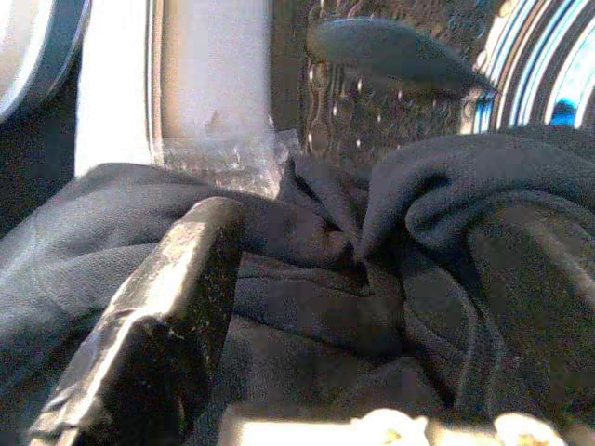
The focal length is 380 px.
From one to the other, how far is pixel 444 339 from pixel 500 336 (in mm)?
37

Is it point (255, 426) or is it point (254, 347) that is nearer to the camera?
point (255, 426)

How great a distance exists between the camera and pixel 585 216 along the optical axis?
0.08 m

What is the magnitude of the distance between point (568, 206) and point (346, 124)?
346 mm

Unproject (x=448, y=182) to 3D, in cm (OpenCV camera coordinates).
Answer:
(3.8, -0.9, 9.5)

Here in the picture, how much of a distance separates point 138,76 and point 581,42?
535mm

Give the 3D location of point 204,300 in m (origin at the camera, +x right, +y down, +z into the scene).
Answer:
(-0.016, 0.014, 0.067)

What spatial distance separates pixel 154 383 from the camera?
0.06 metres

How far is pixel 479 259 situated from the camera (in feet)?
0.30

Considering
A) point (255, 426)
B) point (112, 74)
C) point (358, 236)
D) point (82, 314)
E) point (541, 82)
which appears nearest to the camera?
point (255, 426)

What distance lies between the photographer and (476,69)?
48.5cm

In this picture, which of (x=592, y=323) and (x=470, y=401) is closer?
(x=592, y=323)

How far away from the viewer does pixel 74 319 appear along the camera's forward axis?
0.323 ft

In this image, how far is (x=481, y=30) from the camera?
48.2 centimetres

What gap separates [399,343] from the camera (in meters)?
0.14

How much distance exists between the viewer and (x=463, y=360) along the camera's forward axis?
117 mm

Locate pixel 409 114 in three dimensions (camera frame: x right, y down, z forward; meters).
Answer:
(0.140, -0.130, 0.471)

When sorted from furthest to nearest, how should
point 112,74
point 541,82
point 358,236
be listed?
1. point 541,82
2. point 112,74
3. point 358,236

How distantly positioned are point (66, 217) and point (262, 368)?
73 millimetres

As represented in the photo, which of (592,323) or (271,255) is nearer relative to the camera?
(592,323)

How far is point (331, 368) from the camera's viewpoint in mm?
120
